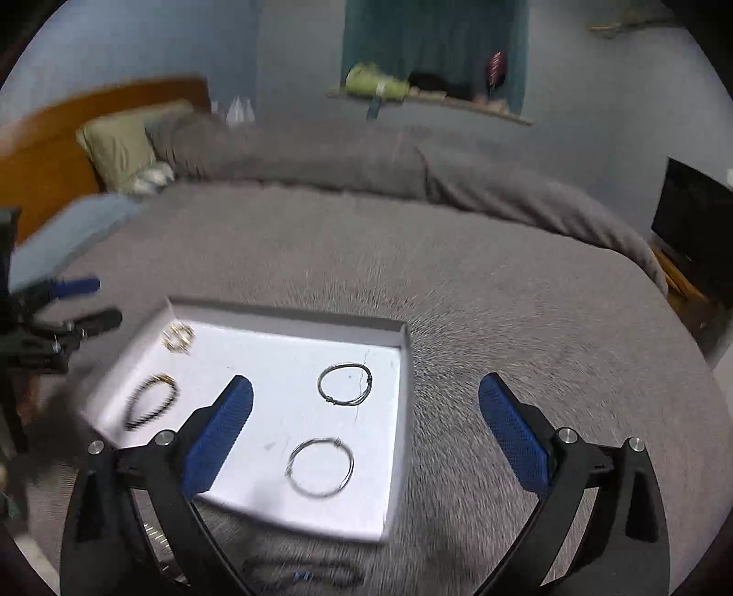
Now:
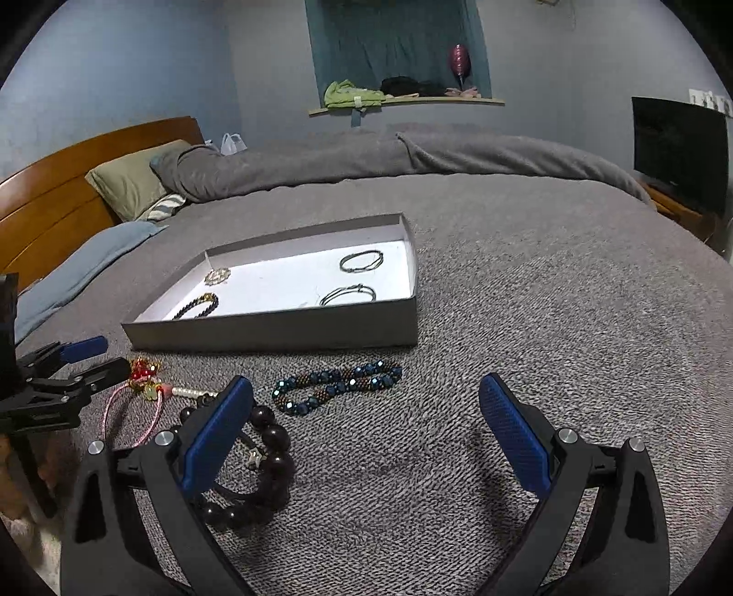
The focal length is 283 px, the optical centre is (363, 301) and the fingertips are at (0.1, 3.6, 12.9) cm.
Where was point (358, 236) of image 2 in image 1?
[349, 333]
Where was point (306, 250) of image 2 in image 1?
[285, 331]
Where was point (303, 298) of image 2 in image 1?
[272, 434]
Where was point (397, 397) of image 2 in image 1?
[358, 592]
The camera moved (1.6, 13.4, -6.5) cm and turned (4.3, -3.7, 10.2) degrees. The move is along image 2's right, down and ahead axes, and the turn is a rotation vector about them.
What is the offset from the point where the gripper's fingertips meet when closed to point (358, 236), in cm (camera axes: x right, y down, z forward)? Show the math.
Same point in image 1: (349, 333)
Lens distortion: small
With the camera's turn undone = (349, 333) rotated by (-4.3, 3.7, -10.2) degrees = (375, 355)
Parallax in y = 355 − 236 = 119 px
Pixels from centre = 355 − 301 = 54 px
Depth = (focal length × move down − pixels from centre × move ahead) ÷ parallax = (283 × 13.4 − 54 × (-6.5)) ÷ 119 = (3792.2 − (-351)) ÷ 119 = 4143.2 ÷ 119 = 34.8 cm
Right of the camera = (x − centre x) × depth ÷ focal length = (358 − 363) × 34.8 ÷ 283 = -0.6 cm
Down from the camera = (y − centre y) × depth ÷ focal length = (236 − 301) × 34.8 ÷ 283 = -8.0 cm
Offset = (right, down, depth) − fingertips = (-0.6, -8.0, 34.8) − (0.1, 3.6, 12.9) = (-0.7, -11.6, 21.9) cm
If I closed now, would that point be between the fingertips? no
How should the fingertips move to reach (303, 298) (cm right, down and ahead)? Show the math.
Same point in image 1: (272, 434)
Lens distortion: too large to triangulate
Estimated depth ≈ 26.2 cm
Right of the camera = (x − centre x) × depth ÷ focal length = (303 − 363) × 26.2 ÷ 283 = -5.6 cm
Down from the camera = (y − centre y) × depth ÷ focal length = (298 − 301) × 26.2 ÷ 283 = -0.3 cm
Offset = (right, down, depth) − fingertips = (-5.6, -0.3, 26.2) − (0.1, 3.6, 12.9) = (-5.7, -3.9, 13.3) cm
If I closed now, would that point be between the fingertips? no
